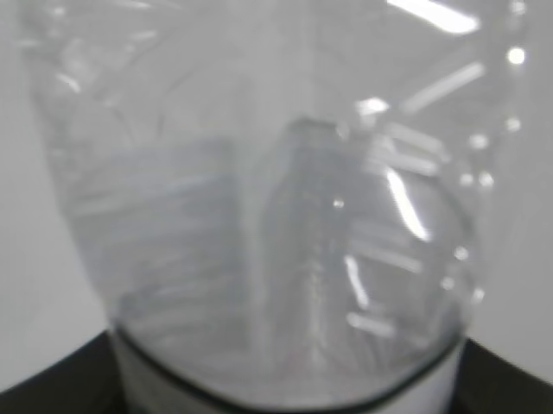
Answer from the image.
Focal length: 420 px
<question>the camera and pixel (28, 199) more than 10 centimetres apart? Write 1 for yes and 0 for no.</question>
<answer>1</answer>
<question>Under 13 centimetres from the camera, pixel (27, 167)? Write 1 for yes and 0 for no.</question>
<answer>0</answer>
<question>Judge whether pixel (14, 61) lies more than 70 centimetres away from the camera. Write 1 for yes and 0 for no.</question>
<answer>0</answer>
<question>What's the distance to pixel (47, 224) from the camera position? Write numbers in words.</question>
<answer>thirty centimetres</answer>
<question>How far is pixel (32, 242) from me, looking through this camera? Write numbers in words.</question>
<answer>twenty-nine centimetres</answer>
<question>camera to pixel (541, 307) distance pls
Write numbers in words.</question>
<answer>thirty-two centimetres</answer>
